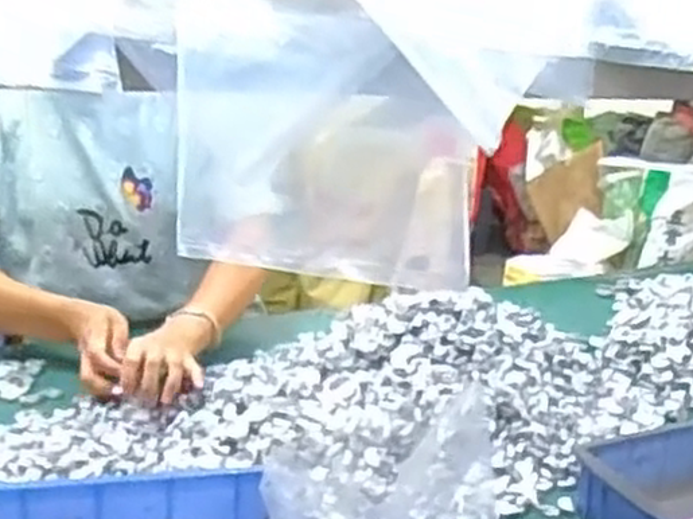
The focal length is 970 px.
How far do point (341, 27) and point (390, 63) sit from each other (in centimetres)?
2.8

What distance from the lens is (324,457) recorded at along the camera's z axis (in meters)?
0.916

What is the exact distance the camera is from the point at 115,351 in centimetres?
106.1

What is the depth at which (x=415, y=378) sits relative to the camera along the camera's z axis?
3.369ft

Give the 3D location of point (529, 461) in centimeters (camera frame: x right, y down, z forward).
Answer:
(19.1, 21.1, 98.3)

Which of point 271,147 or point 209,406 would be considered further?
point 209,406

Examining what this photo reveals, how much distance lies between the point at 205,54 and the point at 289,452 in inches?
22.07

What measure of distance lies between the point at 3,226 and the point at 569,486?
77.4 centimetres

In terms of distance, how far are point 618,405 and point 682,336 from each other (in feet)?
0.760

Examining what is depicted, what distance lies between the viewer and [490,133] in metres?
0.466

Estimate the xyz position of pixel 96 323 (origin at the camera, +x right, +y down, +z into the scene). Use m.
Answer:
(-0.264, 0.072, 1.095)

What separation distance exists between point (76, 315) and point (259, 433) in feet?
1.030

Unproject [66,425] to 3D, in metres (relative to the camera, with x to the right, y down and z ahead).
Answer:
(-0.277, 0.170, 1.019)

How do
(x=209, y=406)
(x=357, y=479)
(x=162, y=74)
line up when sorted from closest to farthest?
(x=162, y=74), (x=357, y=479), (x=209, y=406)

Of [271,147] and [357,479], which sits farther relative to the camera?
[357,479]

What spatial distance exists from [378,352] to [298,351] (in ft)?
0.448

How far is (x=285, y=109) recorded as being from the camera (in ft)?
1.446

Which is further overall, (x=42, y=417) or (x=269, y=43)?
(x=42, y=417)

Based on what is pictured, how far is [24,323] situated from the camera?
115.7 centimetres

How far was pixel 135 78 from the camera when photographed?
16.10 inches

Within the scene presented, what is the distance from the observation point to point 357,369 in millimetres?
1067

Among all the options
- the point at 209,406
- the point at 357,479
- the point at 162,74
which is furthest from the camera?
the point at 209,406

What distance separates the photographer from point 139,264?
1.332 m
